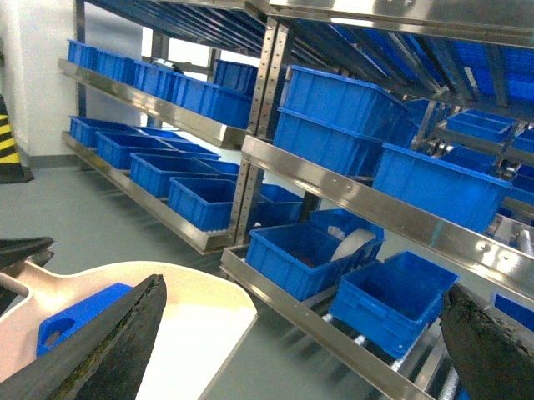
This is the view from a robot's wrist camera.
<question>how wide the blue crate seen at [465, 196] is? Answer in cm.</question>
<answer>About 15.4 cm.</answer>
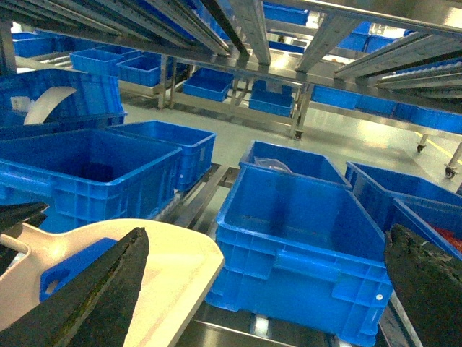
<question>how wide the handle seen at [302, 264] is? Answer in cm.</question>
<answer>About 3.0 cm.</answer>
